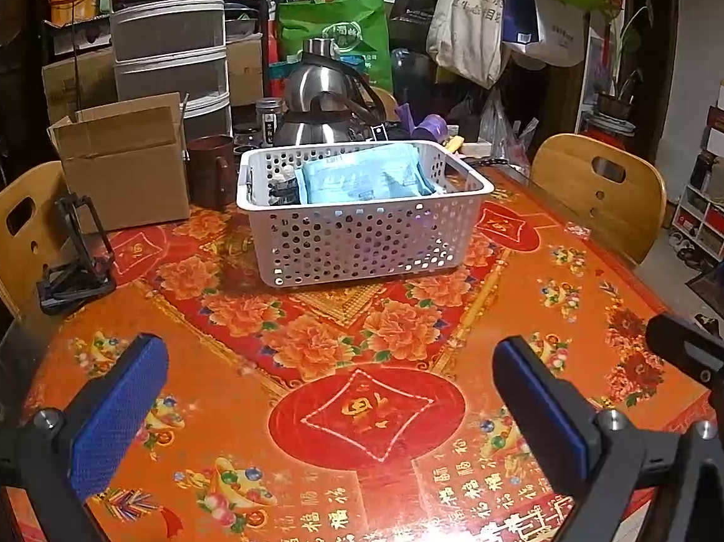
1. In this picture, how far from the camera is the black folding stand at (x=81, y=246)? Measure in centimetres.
Its depth is about 40.1 centimetres.
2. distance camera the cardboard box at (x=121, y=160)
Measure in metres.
Roughly 0.536 metres from the viewpoint.
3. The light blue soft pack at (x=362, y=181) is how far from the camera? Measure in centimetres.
Roughly 43.5 centimetres from the viewpoint.
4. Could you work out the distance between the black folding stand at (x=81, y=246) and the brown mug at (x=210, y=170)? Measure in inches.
They're about 11.0 inches apart.
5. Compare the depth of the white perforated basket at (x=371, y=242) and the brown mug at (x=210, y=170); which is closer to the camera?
The white perforated basket is in front.
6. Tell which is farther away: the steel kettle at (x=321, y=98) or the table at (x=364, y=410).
The steel kettle is more distant.
